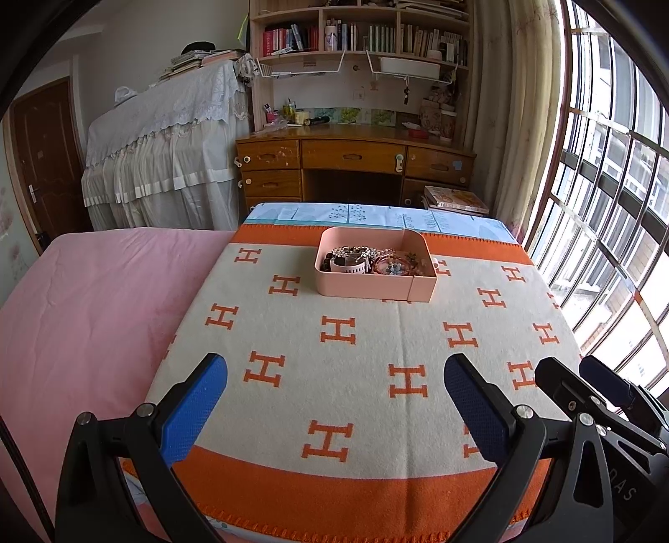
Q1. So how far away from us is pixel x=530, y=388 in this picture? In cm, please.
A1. 25.0 centimetres

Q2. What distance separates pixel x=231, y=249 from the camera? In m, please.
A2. 0.482 metres

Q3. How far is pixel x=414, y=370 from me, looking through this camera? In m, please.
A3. 0.292 metres

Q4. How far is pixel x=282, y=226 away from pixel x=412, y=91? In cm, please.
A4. 137.8 centimetres

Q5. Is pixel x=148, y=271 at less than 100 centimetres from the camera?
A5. yes

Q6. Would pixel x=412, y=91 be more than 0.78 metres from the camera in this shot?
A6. yes

